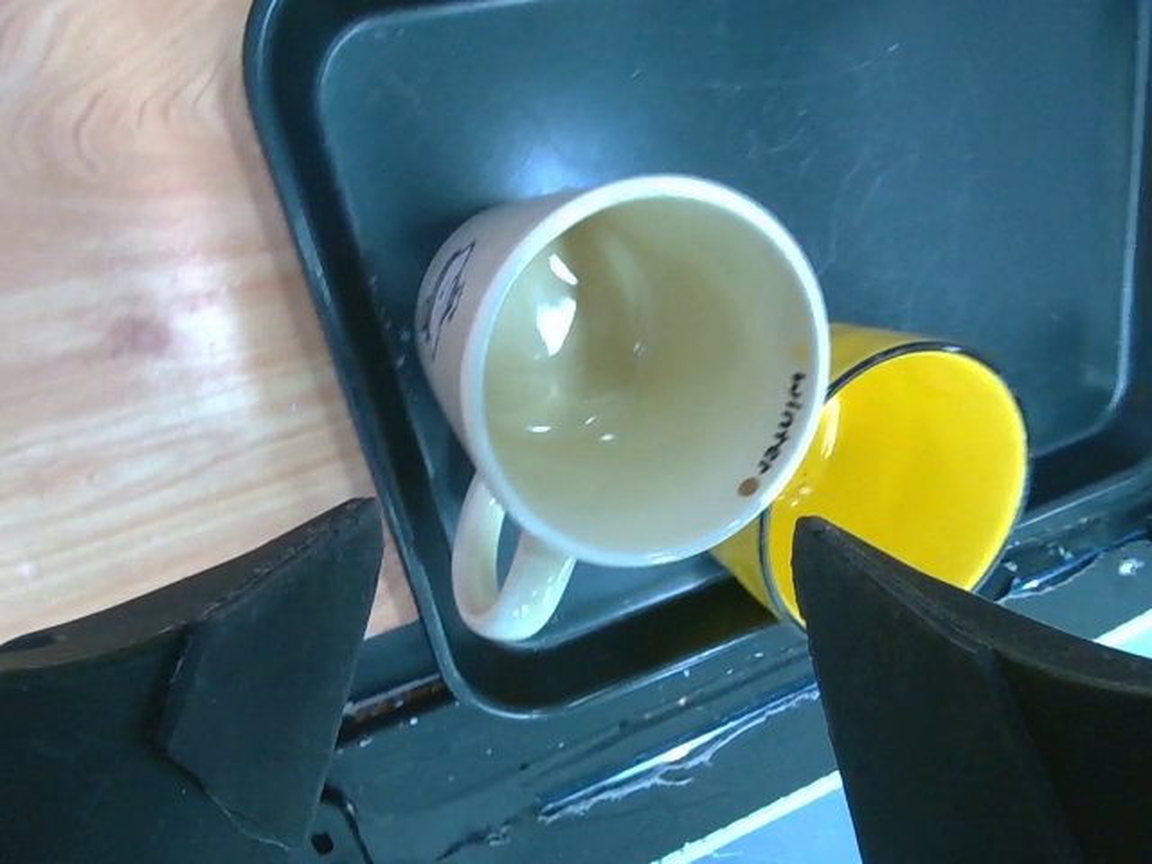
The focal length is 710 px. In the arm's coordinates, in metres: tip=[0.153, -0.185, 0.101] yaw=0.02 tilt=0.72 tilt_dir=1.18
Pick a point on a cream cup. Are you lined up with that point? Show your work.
Cream cup: at (630, 369)
Where the gripper would land if lowered straight down: (577, 519)
Gap right in the image ~ 0.041 m
Gap up in the image ~ 0.023 m
Image right, in the arm's axes = (cos(yaw), sin(yaw)) = (cos(0.02), sin(0.02)) = (1.000, 0.020)
Image up, in the arm's axes = (-sin(yaw), cos(yaw)) = (-0.020, 1.000)
Move = gap right * image right + gap up * image up = 0.041 * (1.000, 0.020) + 0.023 * (-0.020, 1.000) = (0.041, 0.024) m
Goal = tip + move = (0.153, -0.185) + (0.041, 0.024) = (0.194, -0.161) m
Length of the move = sqrt(0.041**2 + 0.024**2) = 0.048 m
Lined up (within 0.02 m)? 0.048 >= 0.02, so no
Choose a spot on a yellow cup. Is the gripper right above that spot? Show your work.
Yellow cup: at (909, 468)
Where the gripper would land if lowered straight down: (577, 519)
Gap right in the image ~ 0.129 m
Gap up in the image ~ -0.008 m (measured parallel to the ground, though from here the point appears above the landing spot)
Image right, in the arm's axes = (cos(yaw), sin(yaw)) = (cos(0.02), sin(0.02)) = (1.000, 0.020)
Image up, in the arm's axes = (-sin(yaw), cos(yaw)) = (-0.020, 1.000)
Move = gap right * image right + gap up * image up = 0.129 * (1.000, 0.020) + (-0.008) * (-0.020, 1.000) = (0.129, -0.005) m
Goal = tip + move = (0.153, -0.185) + (0.129, -0.005) = (0.282, -0.190) m
Length of the move = sqrt(0.129**2 + (-0.005)**2) = 0.129 m
Lined up (within 0.02 m)? 0.129 >= 0.02, so no
